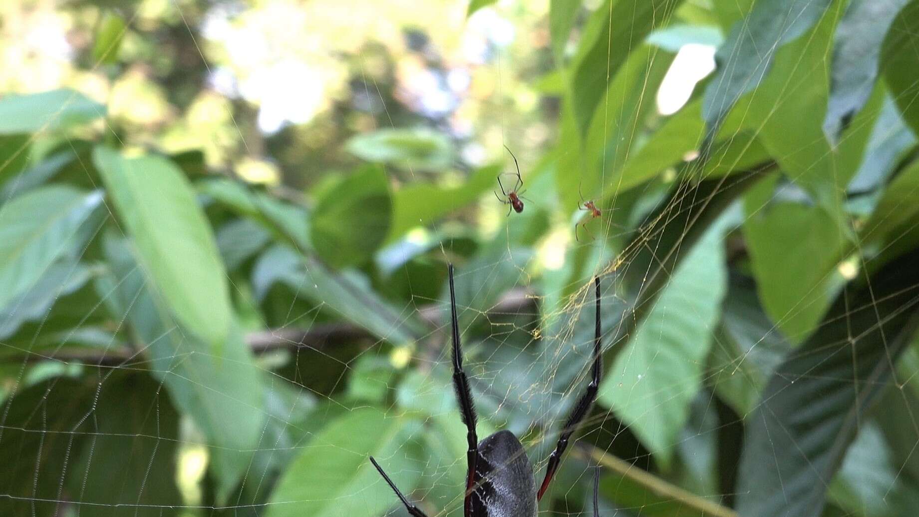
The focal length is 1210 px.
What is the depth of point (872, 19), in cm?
22.3
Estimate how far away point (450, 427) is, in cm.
31.1
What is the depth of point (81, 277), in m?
0.323
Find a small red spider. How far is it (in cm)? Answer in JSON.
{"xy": [515, 189], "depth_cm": 32.0}
